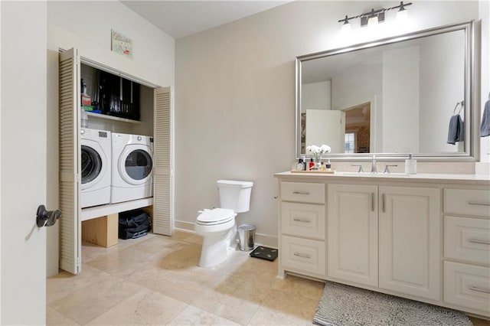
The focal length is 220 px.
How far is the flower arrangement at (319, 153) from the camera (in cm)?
214.8
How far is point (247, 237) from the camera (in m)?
2.428
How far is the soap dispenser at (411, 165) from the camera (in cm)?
172.5
